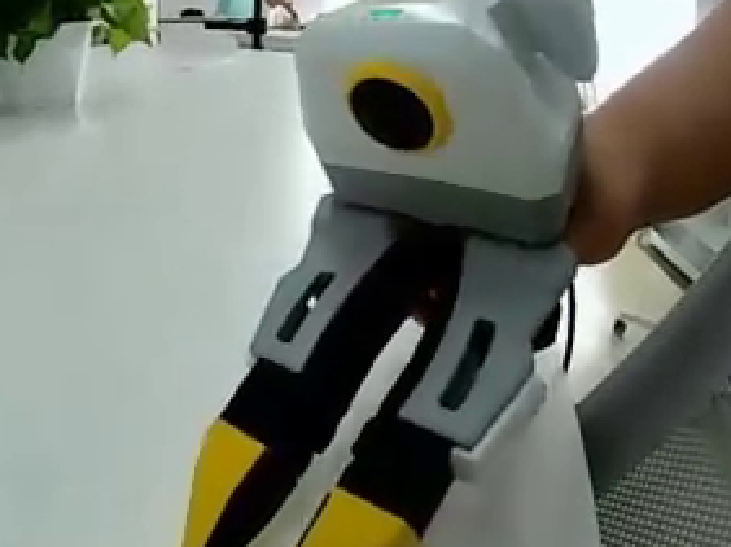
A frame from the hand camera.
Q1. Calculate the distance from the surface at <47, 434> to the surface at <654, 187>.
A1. From the surface at <47, 434> to the surface at <654, 187> it is 26.2 centimetres.

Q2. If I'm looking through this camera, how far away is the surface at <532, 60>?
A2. From the lens, the surface at <532, 60> is about 13.3 centimetres away.

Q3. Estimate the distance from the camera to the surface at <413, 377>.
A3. The camera is separated from the surface at <413, 377> by 14.9 centimetres.

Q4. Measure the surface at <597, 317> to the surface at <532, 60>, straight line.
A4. Taking depth into account, the surface at <597, 317> and the surface at <532, 60> are 219.4 centimetres apart.

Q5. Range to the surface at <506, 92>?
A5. The distance between the lens and the surface at <506, 92> is 12.8 centimetres.

